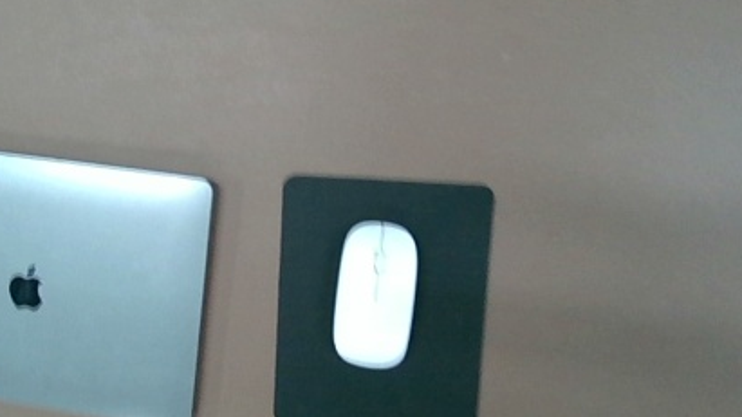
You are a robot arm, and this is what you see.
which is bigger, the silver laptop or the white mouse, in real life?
the silver laptop
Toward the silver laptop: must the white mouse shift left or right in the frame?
left
